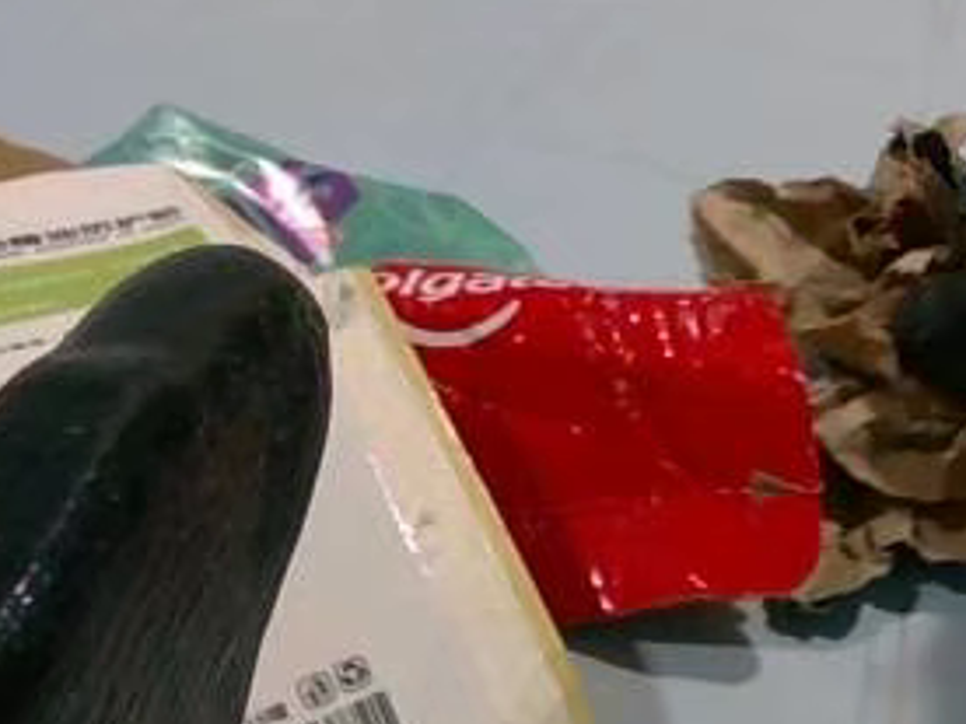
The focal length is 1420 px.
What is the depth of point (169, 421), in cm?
7.3
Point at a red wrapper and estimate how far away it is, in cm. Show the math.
Pixel: (631, 424)
Edges: (586, 288), (634, 609)
Apparent size = sqrt((634 - 586)**2 + (609 - 288)**2) = 325 px
Real size ~ 5.1 cm
Distance from the camera = focal length * real size / apparent size = 1420 * 5.1 / 325 = 22.3 cm
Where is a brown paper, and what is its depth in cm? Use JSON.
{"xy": [918, 463], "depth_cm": 23.3}
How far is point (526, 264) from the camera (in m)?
0.297
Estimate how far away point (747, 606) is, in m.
0.222
